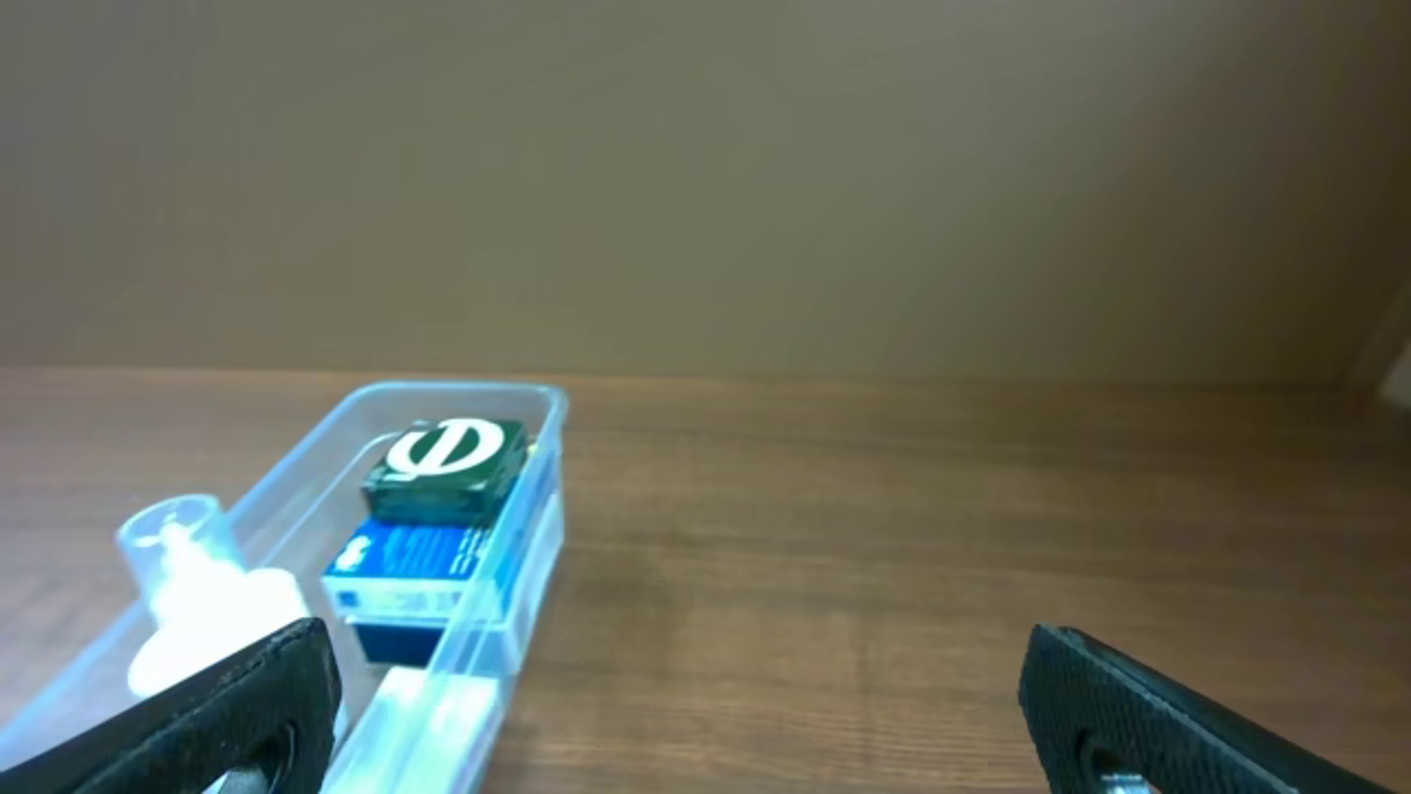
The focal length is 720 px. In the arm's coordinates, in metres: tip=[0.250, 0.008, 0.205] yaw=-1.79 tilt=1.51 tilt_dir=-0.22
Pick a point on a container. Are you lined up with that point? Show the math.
Container: pixel (305, 521)
Spot straight below the gripper: below the picture
Error right in the picture ≈ -0.210 m
Error up in the picture ≈ 0.229 m
Picture right, in the arm's axes = (cos(yaw), sin(yaw)) = (cos(-1.79), sin(-1.79)) = (-0.217, -0.976)
Picture up, in the arm's axes = (-sin(yaw), cos(yaw)) = (0.976, -0.217)
Move = error right × picture right + error up × picture up = -0.210 × (-0.217, -0.976) + 0.229 × (0.976, -0.217) = (0.269, 0.155) m
New position = tip + move = (0.250, 0.008) + (0.269, 0.155) = (0.519, 0.163) m
Length of the move = √(0.269² + 0.155²) = 0.310 m
Lined up (within 0.02 m)? 0.310 ≥ 0.02, so no
